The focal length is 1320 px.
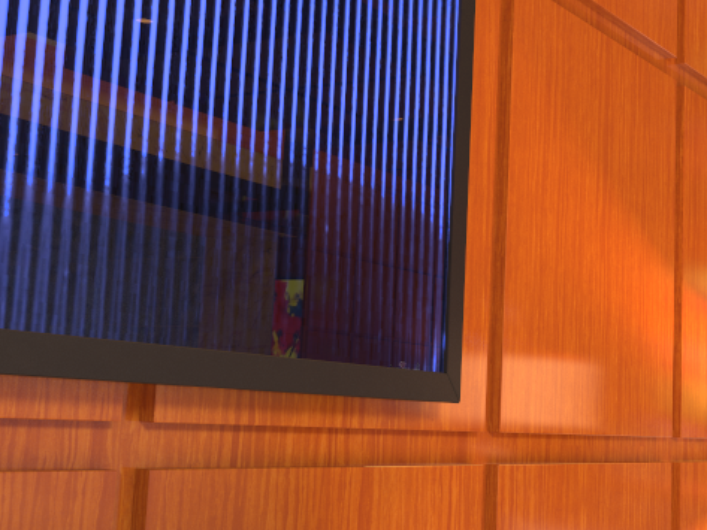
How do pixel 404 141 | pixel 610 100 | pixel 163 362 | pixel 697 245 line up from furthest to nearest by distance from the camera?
1. pixel 697 245
2. pixel 610 100
3. pixel 404 141
4. pixel 163 362

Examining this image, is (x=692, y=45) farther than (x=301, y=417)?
Yes

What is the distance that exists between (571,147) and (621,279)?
1.04ft

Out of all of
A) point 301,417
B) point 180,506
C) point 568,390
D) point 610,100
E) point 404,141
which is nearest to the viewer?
point 180,506

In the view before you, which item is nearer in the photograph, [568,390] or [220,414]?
[220,414]

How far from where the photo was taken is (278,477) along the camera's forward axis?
163 cm

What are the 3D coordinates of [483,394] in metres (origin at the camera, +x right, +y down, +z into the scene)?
(0.20, 0.20, 2.06)

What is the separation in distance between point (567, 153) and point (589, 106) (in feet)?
0.46

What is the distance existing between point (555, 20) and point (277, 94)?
0.91 m

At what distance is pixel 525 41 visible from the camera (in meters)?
2.21

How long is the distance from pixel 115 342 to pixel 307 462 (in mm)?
469

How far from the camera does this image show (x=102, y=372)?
130 cm

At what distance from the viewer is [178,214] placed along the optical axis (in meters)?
1.41

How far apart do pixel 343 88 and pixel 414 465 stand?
58cm

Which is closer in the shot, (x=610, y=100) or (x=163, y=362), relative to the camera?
(x=163, y=362)

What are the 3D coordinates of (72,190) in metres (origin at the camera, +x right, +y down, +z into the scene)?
(-0.27, -0.07, 1.28)

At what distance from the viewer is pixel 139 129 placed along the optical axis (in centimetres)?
136

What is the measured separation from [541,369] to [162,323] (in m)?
1.00

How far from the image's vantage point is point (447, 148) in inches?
74.1

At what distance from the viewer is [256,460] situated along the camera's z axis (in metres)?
1.63

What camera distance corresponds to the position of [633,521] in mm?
2541

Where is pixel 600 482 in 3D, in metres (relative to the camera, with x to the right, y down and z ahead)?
(0.45, 0.39, 2.42)

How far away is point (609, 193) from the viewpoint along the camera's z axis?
8.15 feet
